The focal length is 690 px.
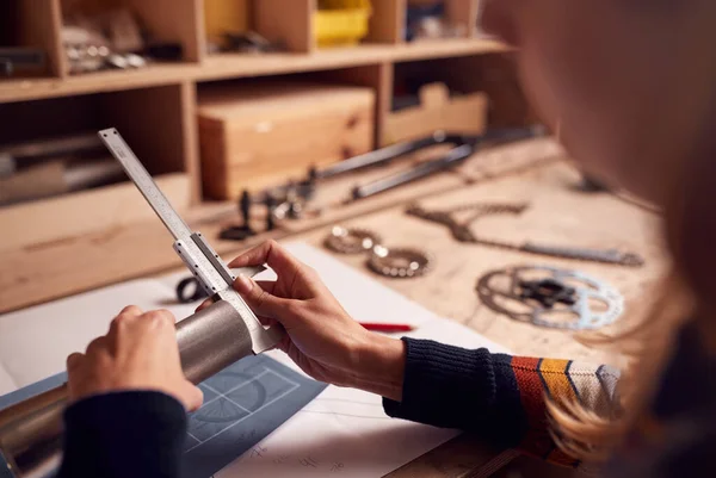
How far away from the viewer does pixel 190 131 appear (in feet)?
3.88

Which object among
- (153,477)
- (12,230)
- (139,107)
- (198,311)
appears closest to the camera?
(153,477)

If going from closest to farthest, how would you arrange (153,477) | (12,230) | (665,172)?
(665,172) → (153,477) → (12,230)

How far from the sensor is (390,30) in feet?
5.06

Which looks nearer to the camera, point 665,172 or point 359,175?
point 665,172

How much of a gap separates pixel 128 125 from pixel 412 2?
2.91 ft

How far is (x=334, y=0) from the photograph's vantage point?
152 cm

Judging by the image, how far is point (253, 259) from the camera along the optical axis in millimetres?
748

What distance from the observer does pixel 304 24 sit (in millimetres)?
1339

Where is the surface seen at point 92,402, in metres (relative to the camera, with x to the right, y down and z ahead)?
(-0.19, 0.12, 0.49)

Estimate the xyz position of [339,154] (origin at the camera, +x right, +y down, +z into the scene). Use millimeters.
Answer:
(-39, -178, 1452)

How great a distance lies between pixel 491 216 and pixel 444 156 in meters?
0.28

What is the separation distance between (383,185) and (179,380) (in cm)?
82

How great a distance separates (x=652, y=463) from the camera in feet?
1.34

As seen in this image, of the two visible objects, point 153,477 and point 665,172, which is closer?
point 665,172

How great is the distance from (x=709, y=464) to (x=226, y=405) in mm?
445

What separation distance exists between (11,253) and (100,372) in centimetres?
58

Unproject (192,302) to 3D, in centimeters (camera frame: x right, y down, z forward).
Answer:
(-21, 8, 88)

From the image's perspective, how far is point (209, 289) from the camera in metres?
0.65

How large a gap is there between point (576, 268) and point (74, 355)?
0.74 meters

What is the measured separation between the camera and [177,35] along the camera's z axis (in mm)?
1192

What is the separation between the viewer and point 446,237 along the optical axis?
1.14m

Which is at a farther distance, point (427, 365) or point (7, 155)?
point (7, 155)
